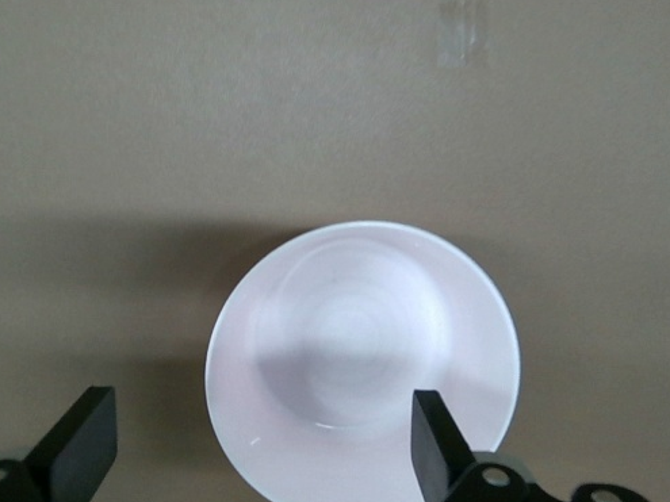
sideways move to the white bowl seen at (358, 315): right by 38mm
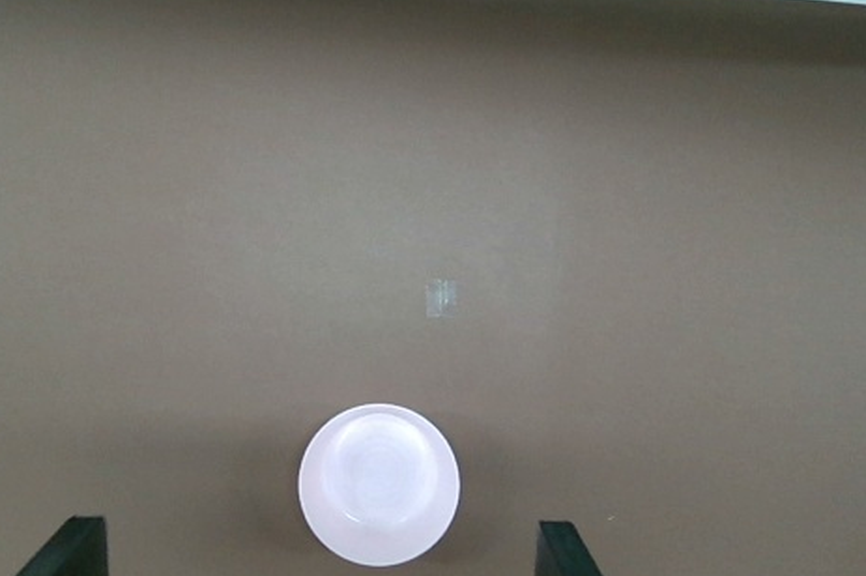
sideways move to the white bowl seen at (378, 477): right by 16mm
